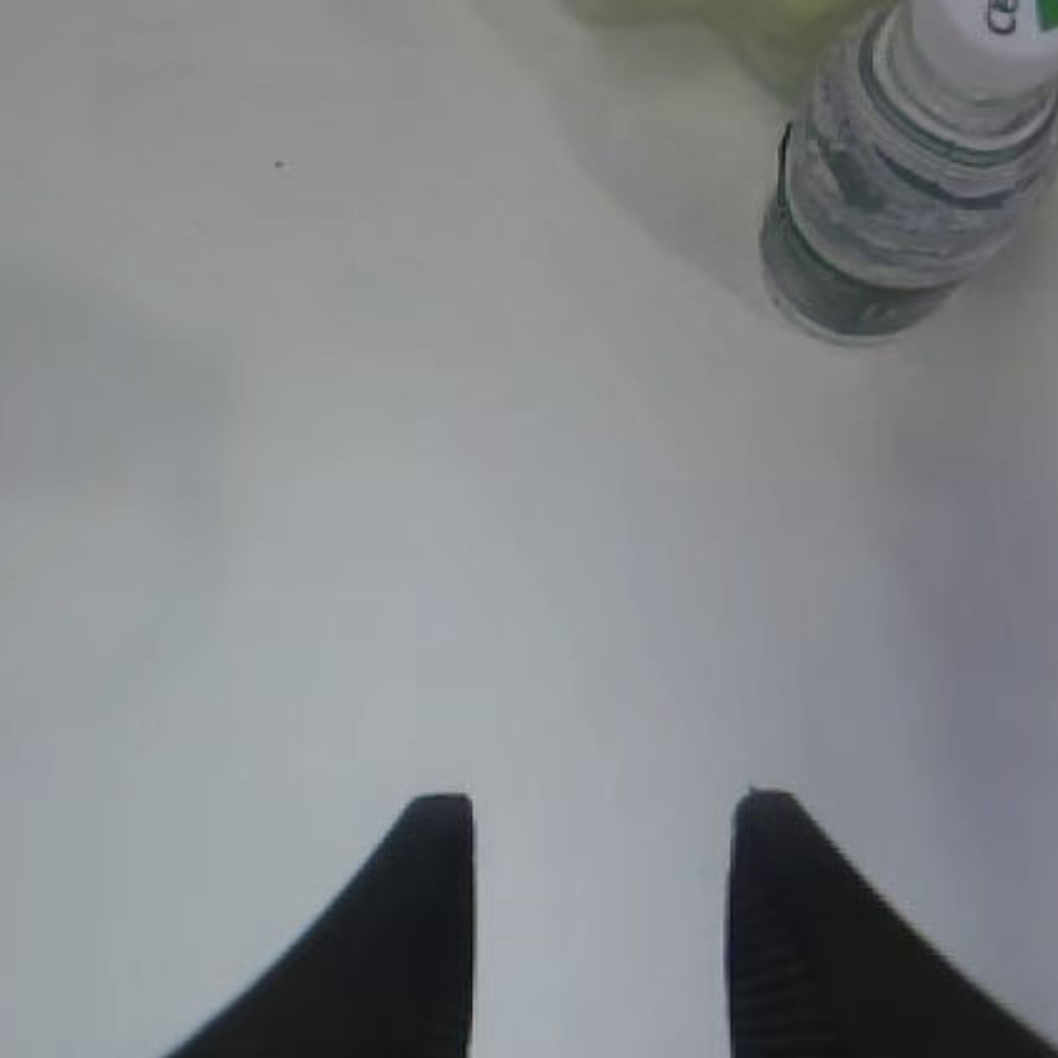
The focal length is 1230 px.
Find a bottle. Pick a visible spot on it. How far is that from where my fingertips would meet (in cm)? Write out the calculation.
Where the fingertips would meet: pixel (603, 922), depth ≈ 12.0 cm
Bottle: pixel (921, 148), depth ≈ 25.1 cm
Ahead = object depth - fingertip depth = 25.1 - 12.0 = 13.1 cm
Right of the fingertips ≈ 6.7 cm
Down from the fingertips ≈ -11.9 cm
Distance = √(ahead² + right² + down²) = √(13.1² + 6.7² + (-11.9)²) = 18.9 cm
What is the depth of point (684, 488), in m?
0.389
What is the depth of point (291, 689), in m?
0.398
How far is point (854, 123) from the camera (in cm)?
26.3
